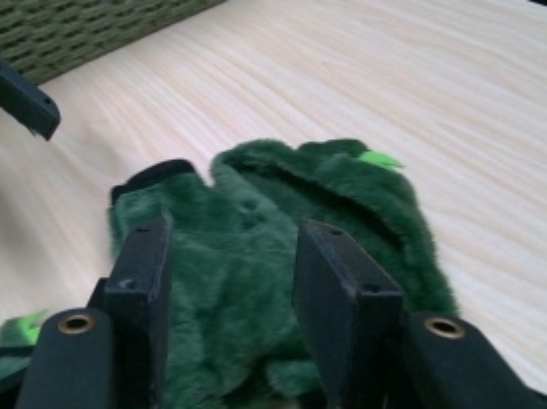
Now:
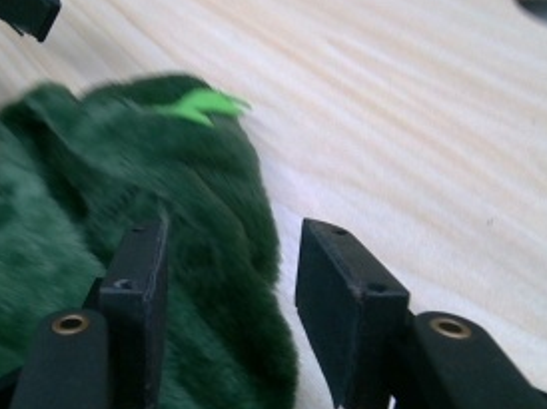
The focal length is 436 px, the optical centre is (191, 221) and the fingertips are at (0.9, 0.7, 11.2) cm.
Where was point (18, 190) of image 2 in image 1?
[261, 205]
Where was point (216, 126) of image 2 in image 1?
[395, 172]
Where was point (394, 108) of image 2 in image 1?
[495, 172]
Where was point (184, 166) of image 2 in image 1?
[387, 192]
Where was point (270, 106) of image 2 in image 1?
[405, 167]
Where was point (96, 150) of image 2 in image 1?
[333, 179]
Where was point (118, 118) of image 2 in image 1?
[340, 161]
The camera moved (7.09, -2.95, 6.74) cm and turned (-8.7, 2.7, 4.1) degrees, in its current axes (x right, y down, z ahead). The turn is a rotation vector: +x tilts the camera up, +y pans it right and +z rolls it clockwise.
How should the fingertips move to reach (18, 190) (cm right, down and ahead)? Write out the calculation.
In image 1: (261, 205)
Lens distortion: small
With the camera's turn undone = (261, 205) rotated by (8.7, -2.7, -4.1) degrees = (237, 134)
Parallax in x = 237 - 18 = 219 px
Pixels from centre = 237 - 191 = 46 px
Depth = (focal length * move right - pixels from centre * move ahead) / parallax = (436 * 7.09 - 46 * 6.74) / 219 = (3091.24 - 310.04) / 219 = 2781.2 / 219 = 12.7 cm
Right of the camera = (x - centre x) * depth / focal length = (18 - 191) * 12.7 / 436 = -5.0 cm
Down from the camera = (y - centre y) * depth / focal length = (190 - 221) * 12.7 / 436 = -0.9 cm
From the fingertips = (right, down, depth) - fingertips = (-5.0, -0.9, 12.7) - (0.9, 0.7, 11.2) = (-5.9, -1.6, 1.5) cm
If I closed now, would that point be between the fingertips? no
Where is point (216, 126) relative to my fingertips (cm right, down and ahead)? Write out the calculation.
In image 1: (395, 172)
Lens distortion: small
With the camera's turn undone = (395, 172) rotated by (8.7, -2.7, -4.1) degrees = (370, 91)
Parallax in x = 370 - 216 = 154 px
Pixels from centre = 370 - 191 = 179 px
Depth = (focal length * move right - pixels from centre * move ahead) / parallax = (436 * 7.09 - 179 * 6.74) / 154 = (3091.24 - 1206.46) / 154 = 1884.78 / 154 = 12.2 cm
Right of the camera = (x - centre x) * depth / focal length = (216 - 191) * 12.2 / 436 = 0.7 cm
Down from the camera = (y - centre y) * depth / focal length = (126 - 221) * 12.2 / 436 = -2.7 cm
From the fingertips = (right, down, depth) - fingertips = (0.7, -2.7, 12.2) - (0.9, 0.7, 11.2) = (-0.2, -3.4, 1.0) cm
If I closed now, would that point be between the fingertips? no
